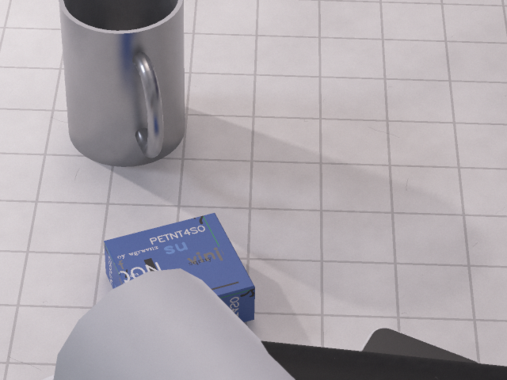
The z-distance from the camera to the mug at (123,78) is 102.9 cm.
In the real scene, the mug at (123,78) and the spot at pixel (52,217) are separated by 10.1 cm, point to point.
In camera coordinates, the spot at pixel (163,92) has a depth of 105.0 cm.
